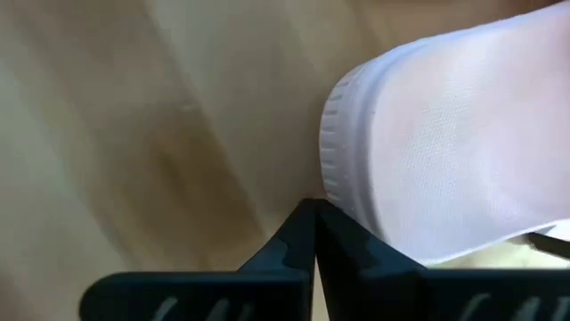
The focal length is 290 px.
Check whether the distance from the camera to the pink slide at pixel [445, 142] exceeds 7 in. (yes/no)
no
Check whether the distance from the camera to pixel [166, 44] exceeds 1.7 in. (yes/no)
yes
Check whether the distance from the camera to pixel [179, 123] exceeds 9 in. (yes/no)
no
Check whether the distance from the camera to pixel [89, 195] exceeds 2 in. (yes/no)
yes
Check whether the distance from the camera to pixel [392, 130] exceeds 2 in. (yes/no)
yes
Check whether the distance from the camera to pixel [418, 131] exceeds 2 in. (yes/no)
yes
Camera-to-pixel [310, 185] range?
4.1 in
